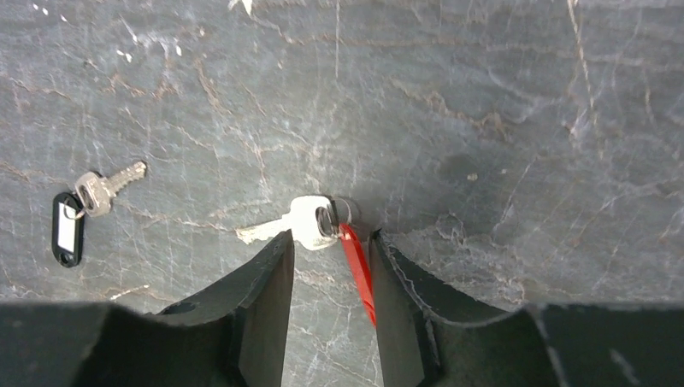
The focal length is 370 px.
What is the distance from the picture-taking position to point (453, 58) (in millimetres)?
141

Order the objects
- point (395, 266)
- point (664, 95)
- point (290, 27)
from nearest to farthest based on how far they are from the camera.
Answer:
1. point (395, 266)
2. point (664, 95)
3. point (290, 27)

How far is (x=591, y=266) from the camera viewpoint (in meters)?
0.139

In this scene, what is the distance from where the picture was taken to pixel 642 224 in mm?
132

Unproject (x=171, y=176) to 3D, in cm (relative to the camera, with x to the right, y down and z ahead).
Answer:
(-8.8, -0.9, 18.9)

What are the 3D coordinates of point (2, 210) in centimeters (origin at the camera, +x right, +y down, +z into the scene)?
(-22.0, 1.1, 23.3)

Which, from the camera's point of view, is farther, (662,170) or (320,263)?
(320,263)

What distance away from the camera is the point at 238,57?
16.7 cm

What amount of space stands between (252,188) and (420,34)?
0.326 feet

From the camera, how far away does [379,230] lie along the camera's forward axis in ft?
0.525

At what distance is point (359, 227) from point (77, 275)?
18.4 cm

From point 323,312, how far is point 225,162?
0.086 metres

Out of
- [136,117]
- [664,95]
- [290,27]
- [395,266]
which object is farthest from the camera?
[136,117]

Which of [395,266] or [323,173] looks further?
[323,173]

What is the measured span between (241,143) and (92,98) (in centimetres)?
9.4

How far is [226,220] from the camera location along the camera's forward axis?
184 mm

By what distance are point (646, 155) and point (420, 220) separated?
0.266ft

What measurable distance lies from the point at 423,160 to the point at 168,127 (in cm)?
12.7

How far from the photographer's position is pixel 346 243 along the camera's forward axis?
0.539ft

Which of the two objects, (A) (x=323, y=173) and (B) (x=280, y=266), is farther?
(A) (x=323, y=173)

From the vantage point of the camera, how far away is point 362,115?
0.509 ft

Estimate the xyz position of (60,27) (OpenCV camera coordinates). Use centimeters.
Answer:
(-15.1, -8.9, 19.5)

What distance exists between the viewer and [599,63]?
0.128m
